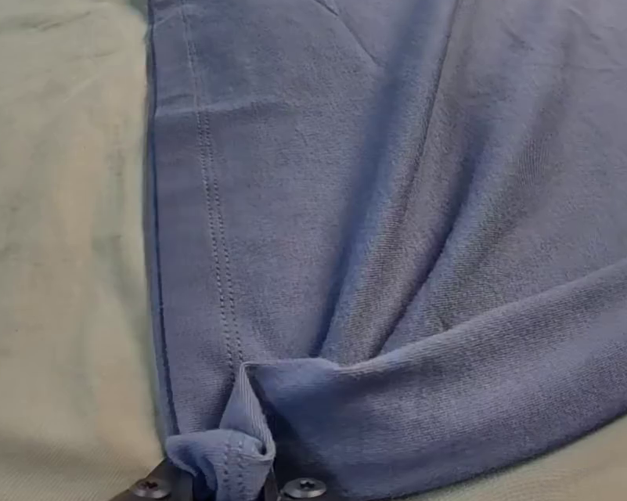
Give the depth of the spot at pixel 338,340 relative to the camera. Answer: 11.8 cm
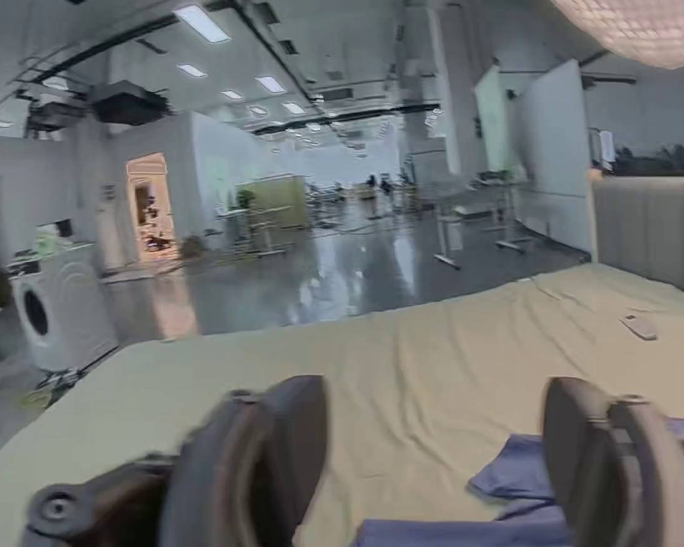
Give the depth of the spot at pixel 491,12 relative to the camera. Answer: 561.0 cm
